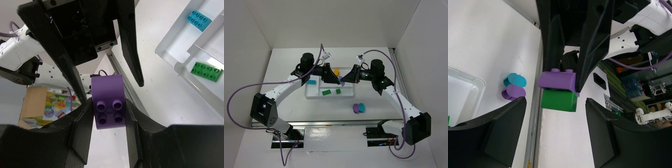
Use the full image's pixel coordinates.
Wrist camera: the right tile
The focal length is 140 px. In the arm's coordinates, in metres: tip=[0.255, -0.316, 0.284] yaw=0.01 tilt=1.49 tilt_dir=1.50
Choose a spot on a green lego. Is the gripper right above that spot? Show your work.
Green lego: pixel (559, 100)
Spot straight below the gripper: (554, 100)
Error right in the image ≈ -0.007 m, ignoring height (the point only appears right of the landing spot because of the viewpoint)
Error up in the image ≈ -0.008 m
Image right, in the arm's axes = (cos(yaw), sin(yaw)) = (cos(0.01), sin(0.01)) = (1.000, 0.010)
Image up, in the arm's axes = (-sin(yaw), cos(yaw)) = (-0.010, 1.000)
Move = error right × image right + error up × image up = -0.007 × (1.000, 0.010) + (-0.008) × (-0.010, 1.000) = (-0.007, -0.008) m
Goal = tip + move = (0.255, -0.316) + (-0.007, -0.008) = (0.248, -0.324) m
Distance to move = √((-0.007)² + (-0.008)²) = 0.011 m
Lined up (within 0.02 m)? 0.011 < 0.02, so yes
